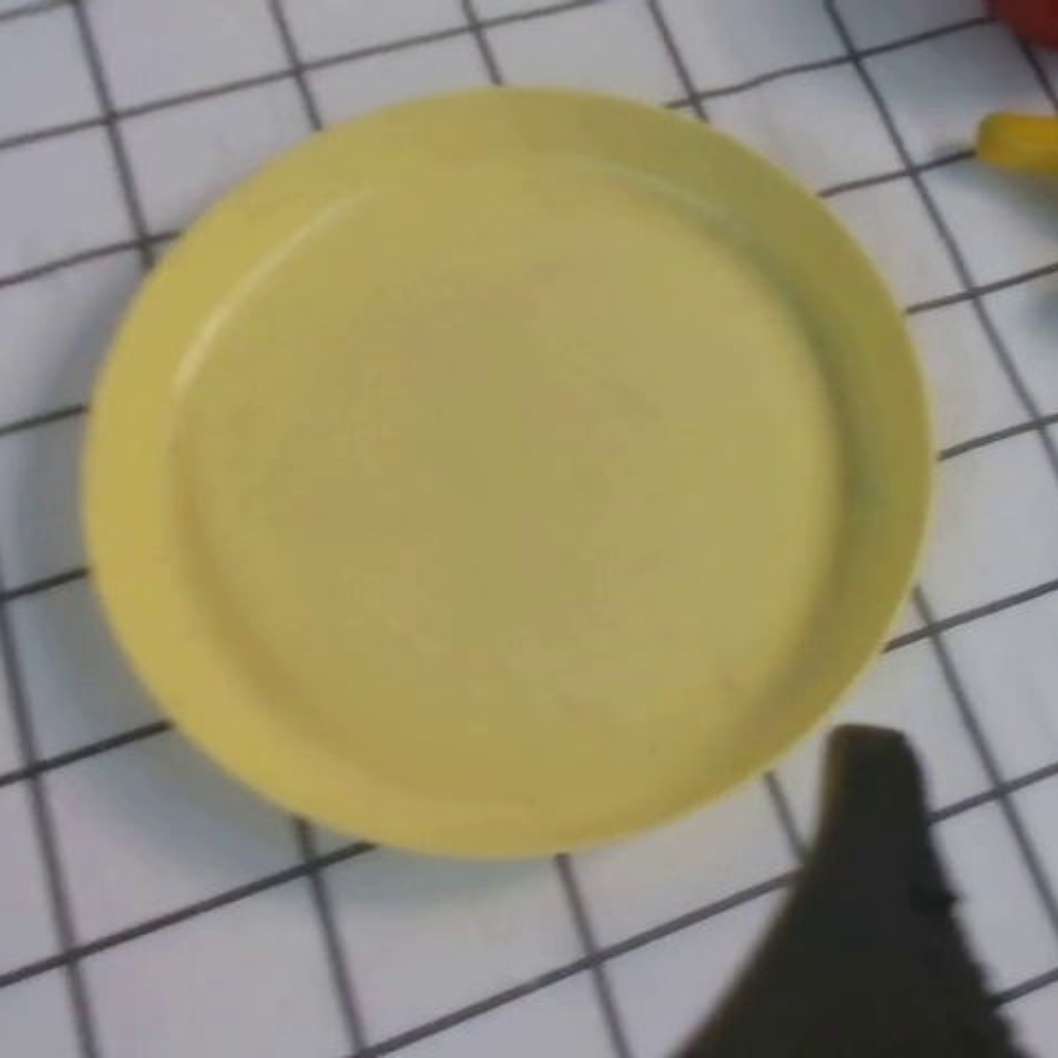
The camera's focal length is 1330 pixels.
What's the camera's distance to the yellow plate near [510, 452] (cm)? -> 31.8 centimeters
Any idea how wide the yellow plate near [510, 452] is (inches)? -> 7.4 inches
